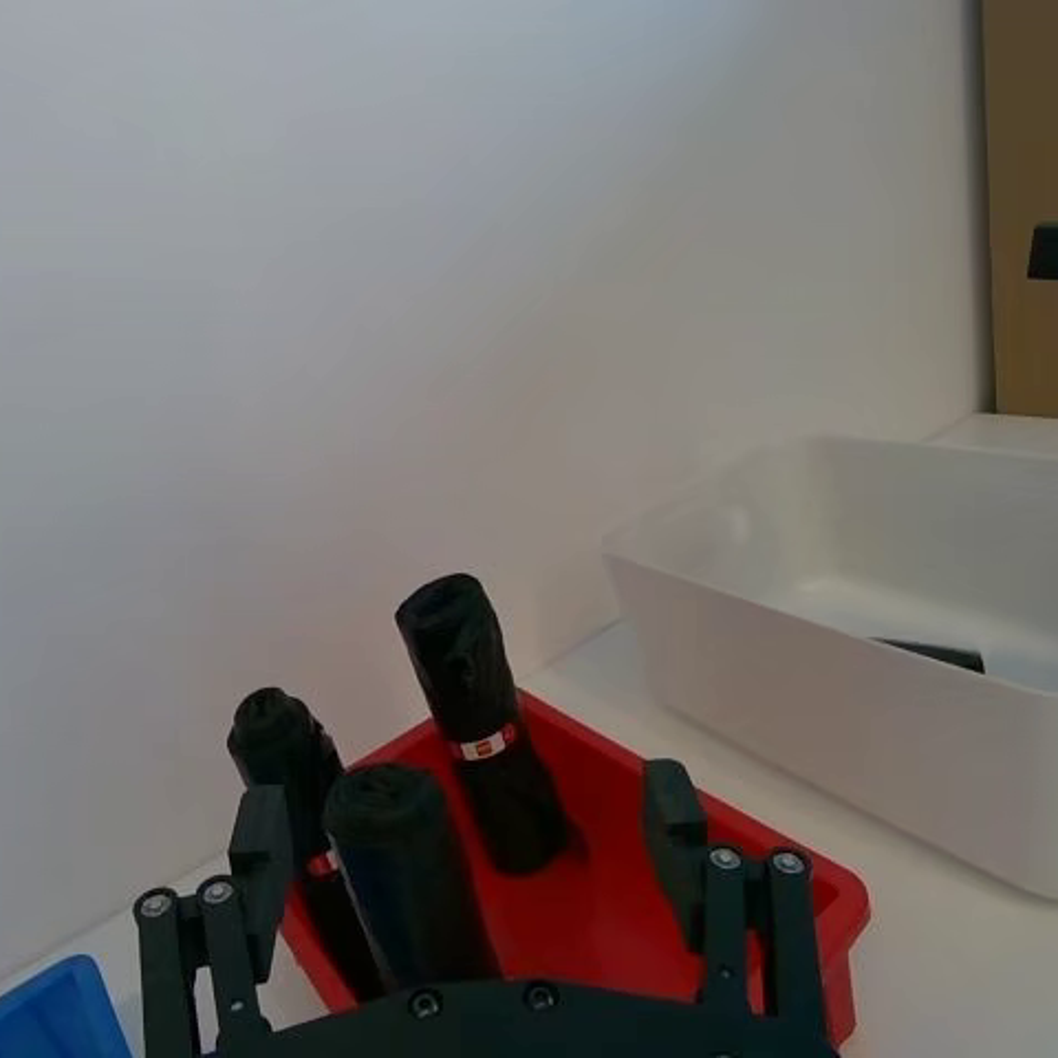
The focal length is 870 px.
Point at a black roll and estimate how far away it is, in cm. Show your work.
Position in the image: (448, 622)
Edges: (446, 740), (518, 712)
Size in the image = √((518 − 446)² + (740 − 712)²) = 77 px
Real size ≈ 3.7 cm
Distance = focal length × real size / size in the image = 870 × 3.7 / 77 = 41.8 cm
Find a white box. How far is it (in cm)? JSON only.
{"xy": [818, 545], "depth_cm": 61.7}
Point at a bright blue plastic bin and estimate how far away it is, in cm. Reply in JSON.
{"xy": [60, 1015], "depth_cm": 38.2}
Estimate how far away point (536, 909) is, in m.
0.434
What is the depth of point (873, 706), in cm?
38.9
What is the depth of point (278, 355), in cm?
50.6
